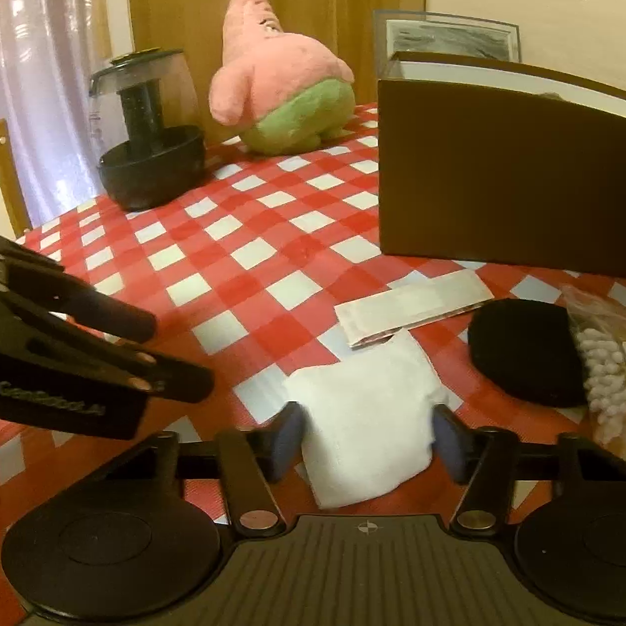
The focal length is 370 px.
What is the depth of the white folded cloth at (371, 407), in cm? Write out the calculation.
Actual size ≈ 6.0 cm
Endpoints: (352, 354), (399, 485)
Size in pixels = sqrt((399 - 352)^2 + (485 - 354)^2) = 139 px
Depth = focal length * actual size / size in pixels = 370 * 6.0 / 139 = 16.0 cm
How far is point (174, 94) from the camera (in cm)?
28.2
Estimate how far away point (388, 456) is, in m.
0.147
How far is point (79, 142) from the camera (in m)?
0.809
